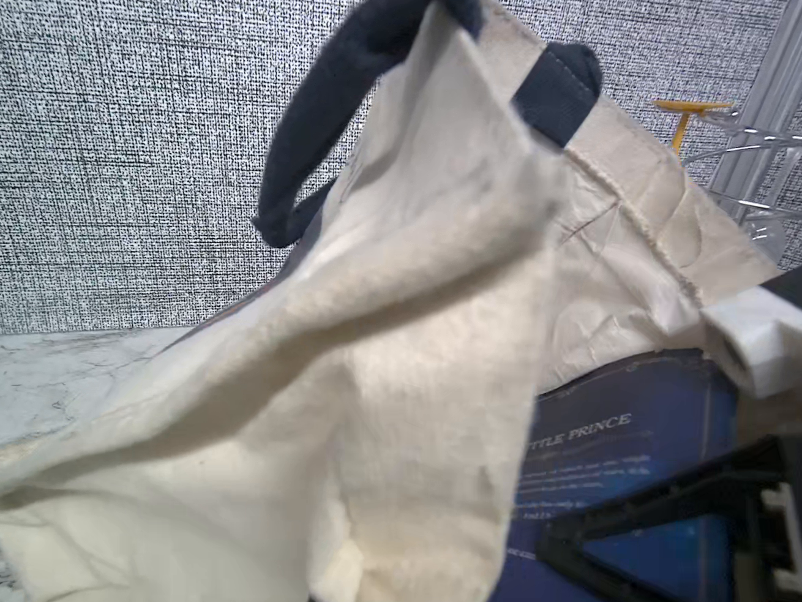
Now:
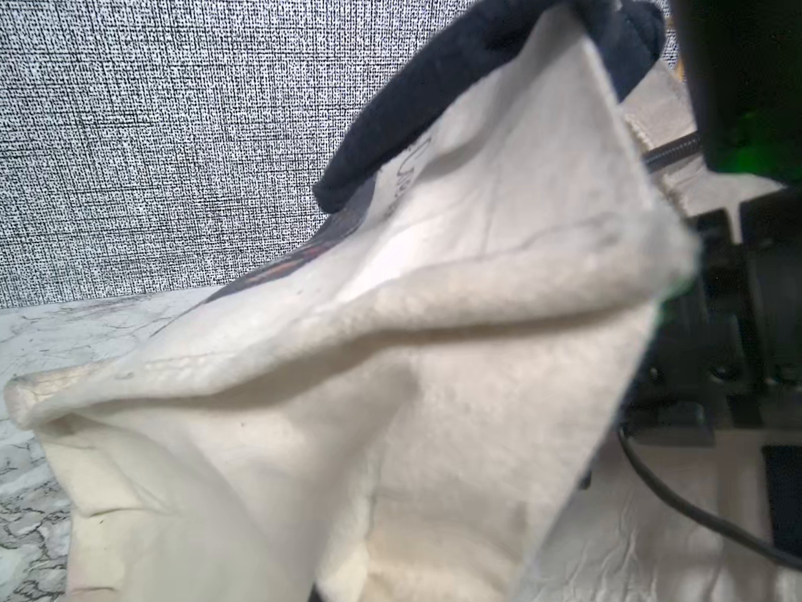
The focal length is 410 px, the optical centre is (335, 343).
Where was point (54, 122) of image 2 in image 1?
[55, 157]
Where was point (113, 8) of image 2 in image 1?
[123, 55]
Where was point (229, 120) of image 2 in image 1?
[230, 166]
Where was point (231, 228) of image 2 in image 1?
[225, 270]
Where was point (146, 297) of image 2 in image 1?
[132, 334]
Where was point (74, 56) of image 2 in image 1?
[81, 97]
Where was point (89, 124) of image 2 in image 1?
[90, 161]
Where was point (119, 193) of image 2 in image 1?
[115, 229]
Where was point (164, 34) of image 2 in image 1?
[172, 82]
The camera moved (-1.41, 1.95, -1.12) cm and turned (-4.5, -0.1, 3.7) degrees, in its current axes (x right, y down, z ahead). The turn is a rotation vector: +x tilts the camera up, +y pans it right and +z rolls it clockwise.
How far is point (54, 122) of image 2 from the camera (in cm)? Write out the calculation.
In image 1: (55, 157)
Lens distortion: small, but non-square pixels can throw off triangulation
Estimated depth ≈ 45.2 cm
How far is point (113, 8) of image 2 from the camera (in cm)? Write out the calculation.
In image 1: (123, 55)
Lens distortion: small, but non-square pixels can throw off triangulation
Estimated depth ≈ 42.1 cm
